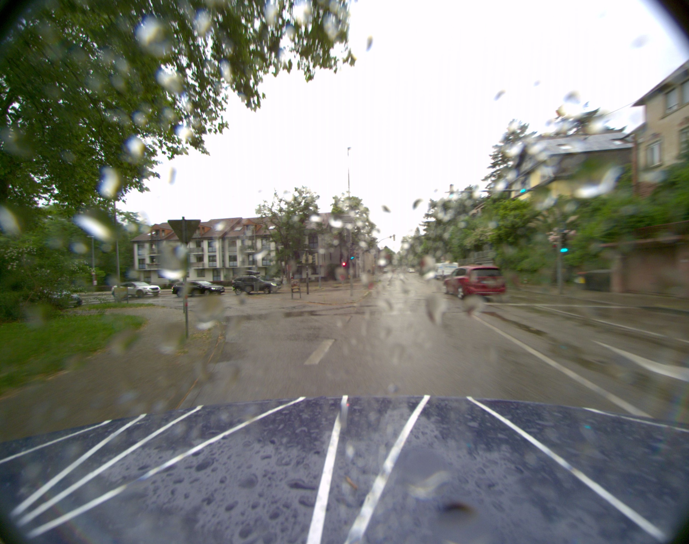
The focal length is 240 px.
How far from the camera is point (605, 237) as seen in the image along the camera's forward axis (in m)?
12.7

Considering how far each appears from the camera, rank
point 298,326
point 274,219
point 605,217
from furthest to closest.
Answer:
point 274,219
point 605,217
point 298,326

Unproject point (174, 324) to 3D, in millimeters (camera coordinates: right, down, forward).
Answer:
(-6655, 1934, 9415)

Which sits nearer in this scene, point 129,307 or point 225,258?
point 129,307

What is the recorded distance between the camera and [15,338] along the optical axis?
6656mm

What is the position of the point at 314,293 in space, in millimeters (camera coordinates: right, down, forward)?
(-2585, 1568, 19741)

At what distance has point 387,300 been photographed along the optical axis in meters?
13.3

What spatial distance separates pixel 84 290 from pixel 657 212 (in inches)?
1153

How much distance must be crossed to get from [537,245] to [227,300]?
26668mm

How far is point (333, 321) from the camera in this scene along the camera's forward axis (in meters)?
8.46

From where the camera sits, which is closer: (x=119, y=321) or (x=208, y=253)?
(x=119, y=321)

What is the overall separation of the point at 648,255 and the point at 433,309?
33.6ft

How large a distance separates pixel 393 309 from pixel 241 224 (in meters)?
46.0

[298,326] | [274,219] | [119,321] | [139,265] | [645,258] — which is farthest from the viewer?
[139,265]

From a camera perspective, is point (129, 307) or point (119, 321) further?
point (129, 307)

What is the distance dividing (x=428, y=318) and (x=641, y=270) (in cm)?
1124

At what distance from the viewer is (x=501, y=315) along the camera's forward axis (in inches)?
316

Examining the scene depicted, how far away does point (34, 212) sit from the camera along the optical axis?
1489 cm

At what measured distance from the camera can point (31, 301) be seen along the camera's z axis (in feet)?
30.4

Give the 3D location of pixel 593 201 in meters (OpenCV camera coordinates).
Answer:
(23.52, -6.99, 23.02)

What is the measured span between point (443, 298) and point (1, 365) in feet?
47.5

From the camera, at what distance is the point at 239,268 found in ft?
150

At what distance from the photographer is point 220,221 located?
4948cm
